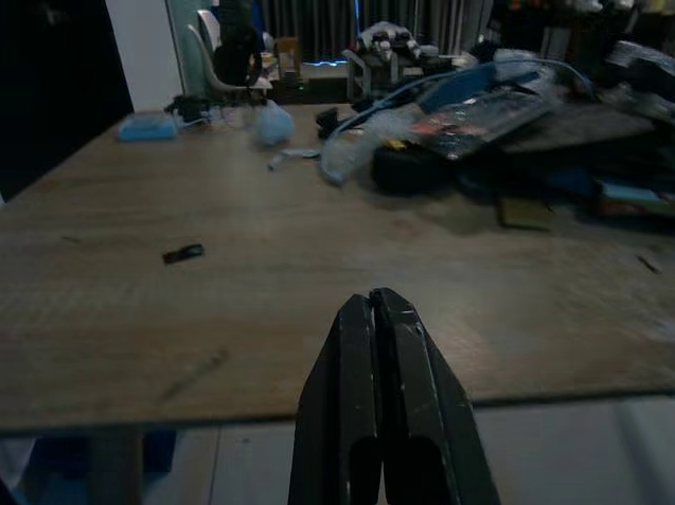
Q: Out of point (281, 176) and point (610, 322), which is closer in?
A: point (610, 322)
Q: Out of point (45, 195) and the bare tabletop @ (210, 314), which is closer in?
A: bare tabletop @ (210, 314)
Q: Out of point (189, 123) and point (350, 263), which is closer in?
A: point (350, 263)
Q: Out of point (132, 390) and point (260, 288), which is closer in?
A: point (132, 390)
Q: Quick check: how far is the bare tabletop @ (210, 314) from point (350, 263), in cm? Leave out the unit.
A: 11
